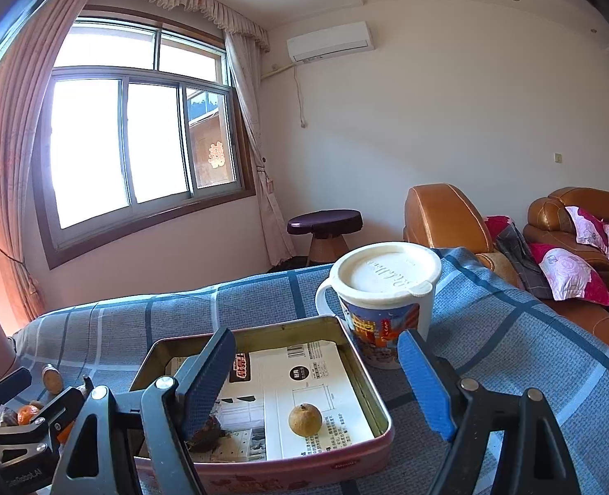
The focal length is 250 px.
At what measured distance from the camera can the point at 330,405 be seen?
0.598 ft

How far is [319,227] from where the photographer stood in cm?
186.5

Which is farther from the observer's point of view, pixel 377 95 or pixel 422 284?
pixel 377 95

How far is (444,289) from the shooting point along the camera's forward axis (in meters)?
0.254

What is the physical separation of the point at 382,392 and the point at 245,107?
233.3 centimetres

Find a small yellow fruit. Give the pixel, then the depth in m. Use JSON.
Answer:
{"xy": [305, 419], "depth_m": 0.153}

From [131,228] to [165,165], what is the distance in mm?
566

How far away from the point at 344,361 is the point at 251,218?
2108 mm

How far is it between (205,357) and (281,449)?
123 millimetres

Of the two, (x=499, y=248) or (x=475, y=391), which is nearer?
(x=475, y=391)

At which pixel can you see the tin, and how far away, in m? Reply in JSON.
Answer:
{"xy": [354, 457], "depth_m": 0.103}

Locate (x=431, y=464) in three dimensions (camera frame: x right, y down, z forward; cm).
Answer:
(8.4, 14.5, 10.6)

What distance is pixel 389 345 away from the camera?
0.195 m

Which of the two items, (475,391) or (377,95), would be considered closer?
(475,391)

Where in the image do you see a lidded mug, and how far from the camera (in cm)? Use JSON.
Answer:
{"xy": [384, 297], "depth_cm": 17.2}

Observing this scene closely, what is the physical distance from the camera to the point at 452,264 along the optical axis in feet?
0.898

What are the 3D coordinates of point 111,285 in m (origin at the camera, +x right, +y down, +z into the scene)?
(-1.030, 0.178, 1.040)

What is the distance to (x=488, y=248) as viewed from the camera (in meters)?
0.807

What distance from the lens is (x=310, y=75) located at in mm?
2061

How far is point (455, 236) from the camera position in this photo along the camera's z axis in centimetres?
88.0
